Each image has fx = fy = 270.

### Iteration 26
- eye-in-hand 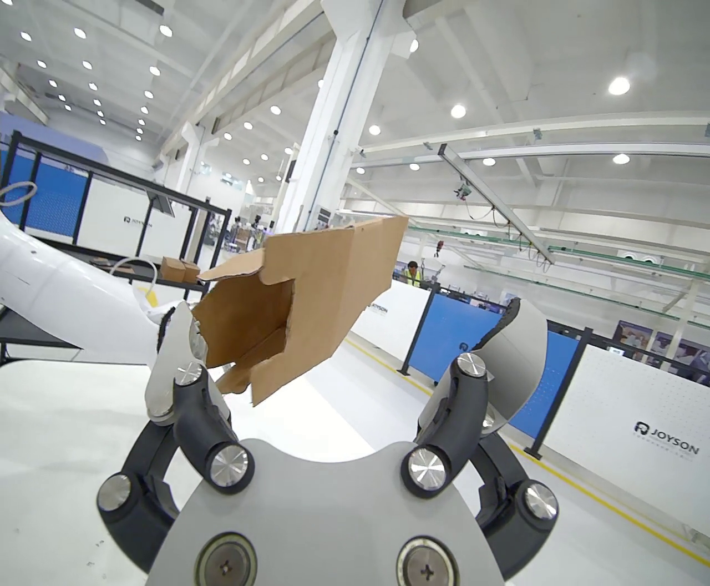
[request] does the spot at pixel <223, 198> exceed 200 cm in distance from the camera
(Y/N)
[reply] Y.

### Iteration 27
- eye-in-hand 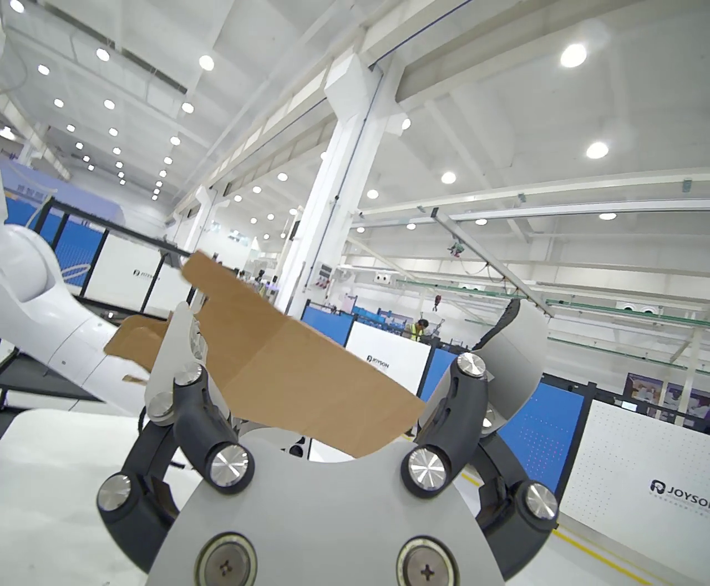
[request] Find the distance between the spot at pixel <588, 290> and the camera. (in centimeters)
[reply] 431
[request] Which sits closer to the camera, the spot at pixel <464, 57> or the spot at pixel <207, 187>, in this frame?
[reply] spot at pixel <464, 57>
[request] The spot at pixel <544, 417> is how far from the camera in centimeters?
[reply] 205
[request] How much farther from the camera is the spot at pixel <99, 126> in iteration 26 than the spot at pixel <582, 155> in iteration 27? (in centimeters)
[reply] 247

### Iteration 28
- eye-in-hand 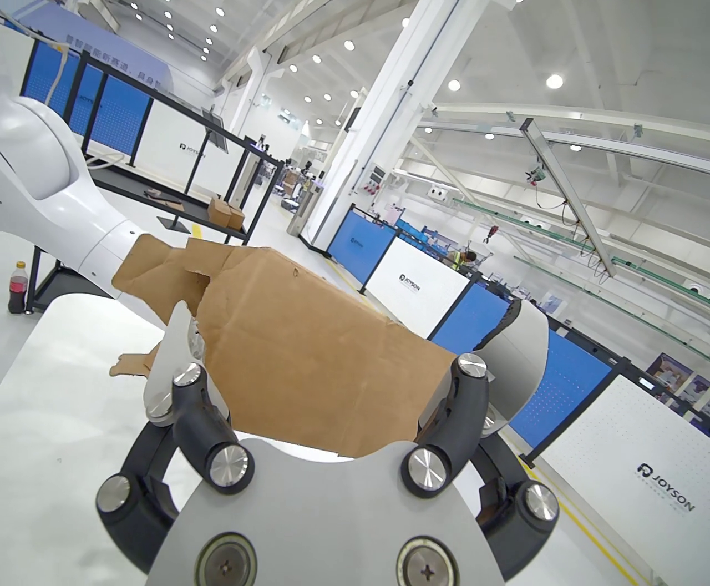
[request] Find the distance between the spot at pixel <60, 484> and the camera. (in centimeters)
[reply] 26

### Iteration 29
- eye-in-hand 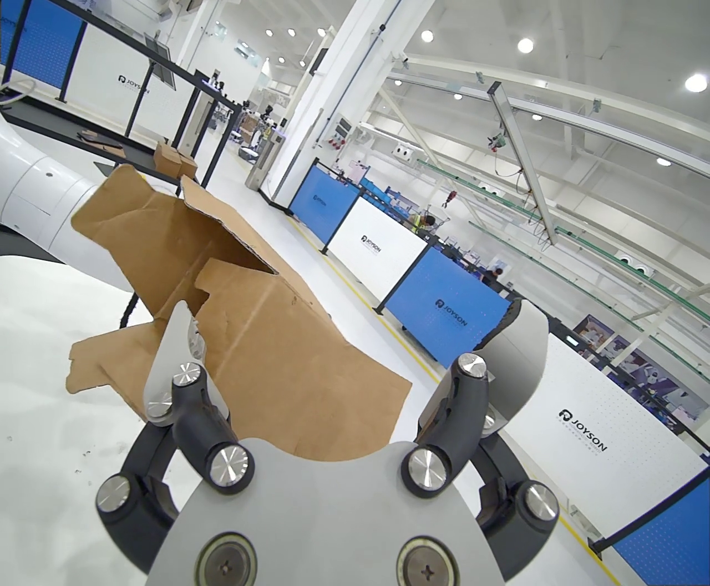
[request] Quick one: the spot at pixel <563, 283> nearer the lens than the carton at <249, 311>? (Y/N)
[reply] N.
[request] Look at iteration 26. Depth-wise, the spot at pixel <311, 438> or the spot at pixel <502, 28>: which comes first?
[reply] spot at pixel <311, 438>
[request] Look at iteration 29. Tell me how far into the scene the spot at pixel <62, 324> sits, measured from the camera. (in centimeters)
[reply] 38
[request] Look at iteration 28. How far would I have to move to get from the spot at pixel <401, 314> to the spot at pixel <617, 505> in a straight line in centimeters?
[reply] 223
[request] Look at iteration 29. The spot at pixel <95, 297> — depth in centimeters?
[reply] 45
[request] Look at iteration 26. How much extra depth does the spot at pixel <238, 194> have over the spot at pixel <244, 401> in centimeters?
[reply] 497
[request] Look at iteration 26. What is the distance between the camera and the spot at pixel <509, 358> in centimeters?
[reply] 8
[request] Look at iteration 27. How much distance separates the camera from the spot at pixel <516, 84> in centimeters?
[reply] 279
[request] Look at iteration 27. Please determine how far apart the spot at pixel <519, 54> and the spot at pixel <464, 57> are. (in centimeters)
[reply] 58
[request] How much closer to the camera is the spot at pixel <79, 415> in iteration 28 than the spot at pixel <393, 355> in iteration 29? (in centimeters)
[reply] 205
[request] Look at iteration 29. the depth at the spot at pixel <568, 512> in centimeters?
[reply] 186
